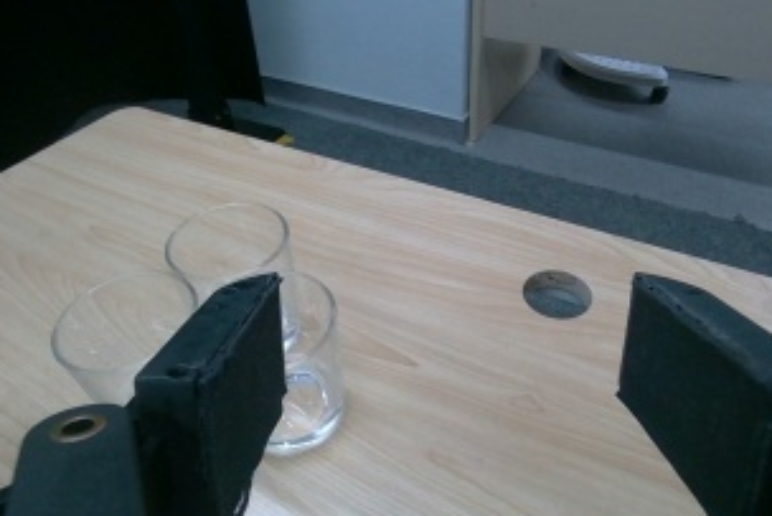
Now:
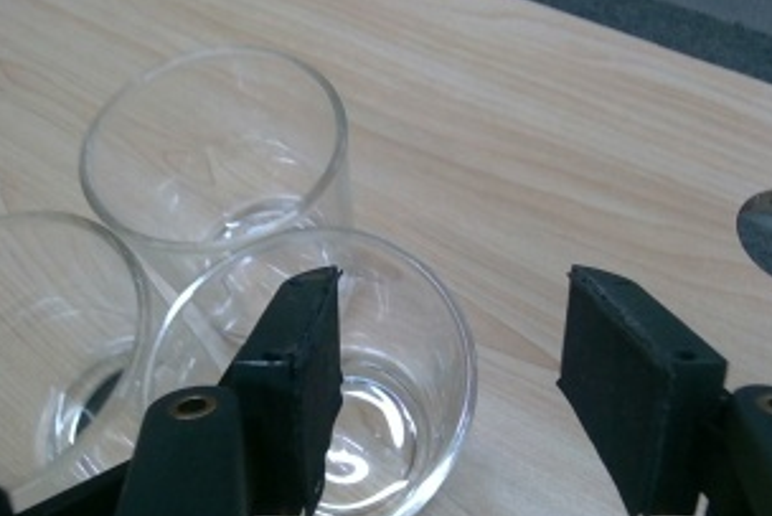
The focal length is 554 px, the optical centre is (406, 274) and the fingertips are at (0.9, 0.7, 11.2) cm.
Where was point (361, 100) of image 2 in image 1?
[308, 237]
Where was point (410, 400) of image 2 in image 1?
[328, 383]
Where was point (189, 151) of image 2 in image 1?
[208, 268]
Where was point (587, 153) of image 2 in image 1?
[440, 258]
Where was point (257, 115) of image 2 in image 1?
[248, 248]
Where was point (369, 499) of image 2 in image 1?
[302, 429]
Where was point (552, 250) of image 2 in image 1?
[415, 308]
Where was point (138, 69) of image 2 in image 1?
[174, 227]
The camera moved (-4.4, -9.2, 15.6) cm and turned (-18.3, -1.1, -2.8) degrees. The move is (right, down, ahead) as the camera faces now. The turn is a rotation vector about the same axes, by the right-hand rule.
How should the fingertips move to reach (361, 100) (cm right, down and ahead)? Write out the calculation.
Same point in image 1: (308, 237)
Lens distortion: small
With the camera's turn undone = (308, 237) rotated by (18.3, 1.1, 2.8) degrees = (318, 44)
Disparity in y = 44 - 100 = -56 px
Pixels from centre = 44 - 274 = -230 px
Depth = (focal length * move down - pixels from centre * move ahead) / disparity = (554 * (-9.2) - (-230) * 15.6) / (-56) = (-5096.8 - (-3588)) / (-56) = -1508.8 / (-56) = 26.9 cm
Right of the camera = (x - centre x) * depth / focal length = (361 - 406) * 26.9 / 554 = -2.2 cm
Down from the camera = (y - centre y) * depth / focal length = (100 - 274) * 26.9 / 554 = -8.4 cm
Offset = (right, down, depth) - fingertips = (-2.2, -8.4, 26.9) - (0.9, 0.7, 11.2) = (-3.1, -9.1, 15.7) cm
Between the fingers? no
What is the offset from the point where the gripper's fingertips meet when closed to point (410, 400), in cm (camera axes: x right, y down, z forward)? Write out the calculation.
Same point in image 1: (328, 383)
Lens distortion: small
With the camera's turn undone = (328, 383) rotated by (18.3, 1.1, 2.8) degrees = (339, 201)
Disparity in y = 201 - 400 = -199 px
Pixels from centre = 201 - 274 = -73 px
Depth = (focal length * move down - pixels from centre * move ahead) / disparity = (554 * (-9.2) - (-73) * 15.6) / (-199) = (-5096.8 - (-1138.8)) / (-199) = -3958 / (-199) = 19.9 cm
Right of the camera = (x - centre x) * depth / focal length = (410 - 406) * 19.9 / 554 = 0.1 cm
Down from the camera = (y - centre y) * depth / focal length = (400 - 274) * 19.9 / 554 = 4.5 cm
Offset = (right, down, depth) - fingertips = (0.1, 4.5, 19.9) - (0.9, 0.7, 11.2) = (-0.8, 3.8, 8.7) cm
Between the fingers? no
